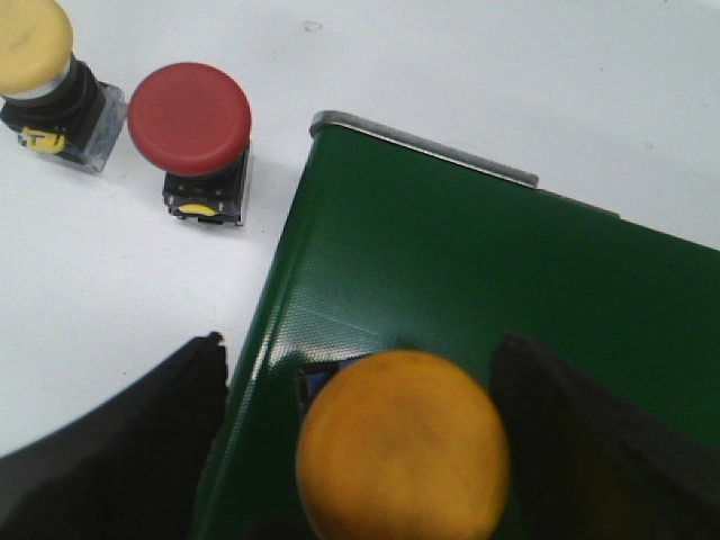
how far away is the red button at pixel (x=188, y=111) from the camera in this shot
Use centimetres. 17.7 cm
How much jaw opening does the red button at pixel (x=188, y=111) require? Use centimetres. 3.7 cm
